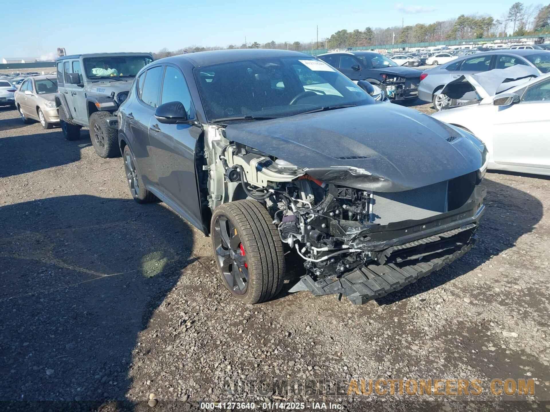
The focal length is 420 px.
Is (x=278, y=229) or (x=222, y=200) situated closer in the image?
(x=278, y=229)

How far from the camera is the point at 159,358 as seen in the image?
2816mm

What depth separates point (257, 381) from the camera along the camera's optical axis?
8.45 ft

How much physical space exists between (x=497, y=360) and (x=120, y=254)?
139 inches

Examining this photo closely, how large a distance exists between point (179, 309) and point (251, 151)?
1.39 m

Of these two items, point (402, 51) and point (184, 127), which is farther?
point (402, 51)

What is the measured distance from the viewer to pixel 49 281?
3.89m

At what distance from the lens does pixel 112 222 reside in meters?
5.31

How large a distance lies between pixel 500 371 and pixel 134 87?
499cm

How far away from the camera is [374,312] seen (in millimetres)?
3188

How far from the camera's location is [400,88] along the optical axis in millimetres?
12984

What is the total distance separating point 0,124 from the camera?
16047mm

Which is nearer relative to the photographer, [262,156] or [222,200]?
[262,156]

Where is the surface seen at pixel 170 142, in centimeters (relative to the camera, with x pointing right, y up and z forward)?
(-100, 60, 401)

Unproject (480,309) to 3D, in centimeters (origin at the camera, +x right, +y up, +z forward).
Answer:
(155, -78, 315)

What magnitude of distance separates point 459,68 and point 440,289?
9991 millimetres

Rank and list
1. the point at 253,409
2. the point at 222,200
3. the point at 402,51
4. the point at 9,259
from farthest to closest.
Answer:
the point at 402,51, the point at 9,259, the point at 222,200, the point at 253,409

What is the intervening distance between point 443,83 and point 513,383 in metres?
10.4

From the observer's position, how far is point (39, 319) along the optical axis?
330 cm

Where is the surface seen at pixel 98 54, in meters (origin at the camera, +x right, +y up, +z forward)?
(-4.03, 3.47, 9.59)

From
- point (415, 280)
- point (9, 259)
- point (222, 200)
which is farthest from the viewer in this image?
point (9, 259)

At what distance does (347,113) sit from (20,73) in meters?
53.0

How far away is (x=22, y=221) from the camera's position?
5531 millimetres
